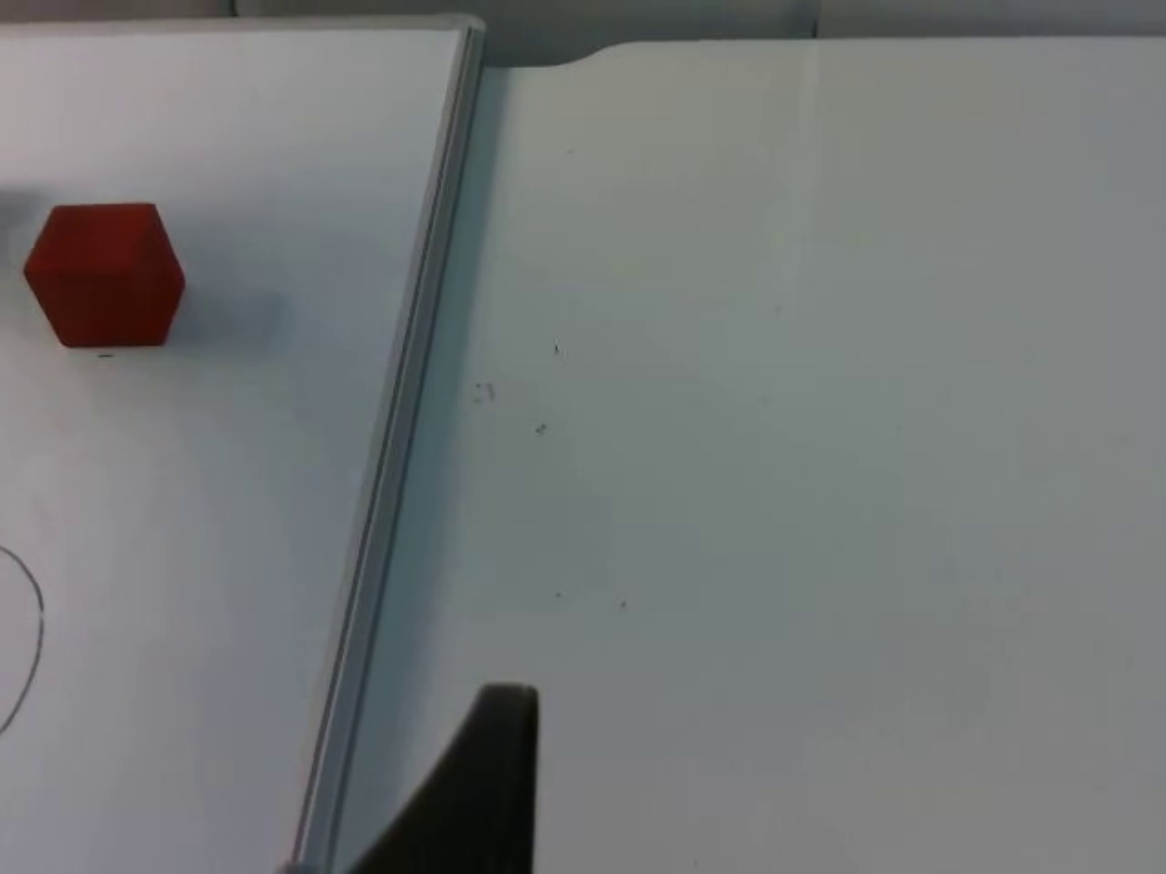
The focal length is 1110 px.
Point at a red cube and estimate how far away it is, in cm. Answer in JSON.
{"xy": [104, 274], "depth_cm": 51.0}
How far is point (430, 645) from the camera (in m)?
0.445
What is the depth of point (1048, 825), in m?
0.388
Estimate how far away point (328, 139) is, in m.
0.657
